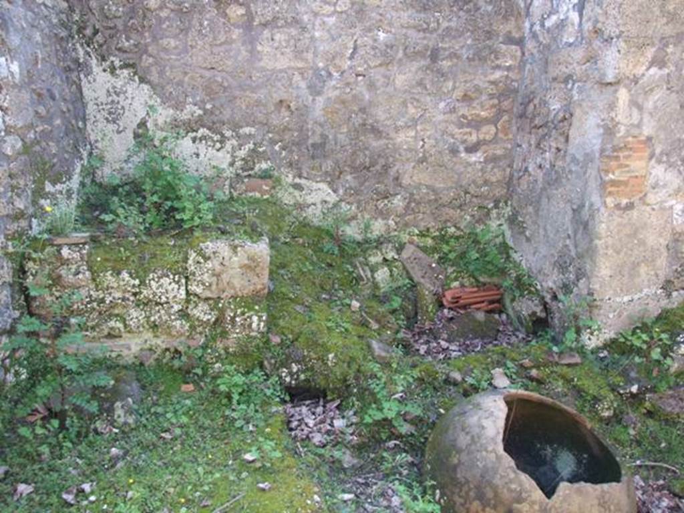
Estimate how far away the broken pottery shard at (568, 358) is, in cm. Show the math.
Opposite edges: (557, 360), (581, 358)
Physical size ~ 15.7 cm
Size in the image = sqrt((581 - 557)**2 + (360 - 358)**2) = 24 px
Focal length ~ 580 px
Distance = focal length * physical size / size in the image = 580 * 15.7 / 24 = 379.4 cm
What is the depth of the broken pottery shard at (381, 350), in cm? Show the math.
Opposite edges: (368, 343), (392, 355)
Physical size ~ 17.1 cm
Size in the image = sqrt((392 - 368)**2 + (355 - 343)**2) = 27 px
Distance = focal length * physical size / size in the image = 580 * 17.1 / 27 = 367.3 cm
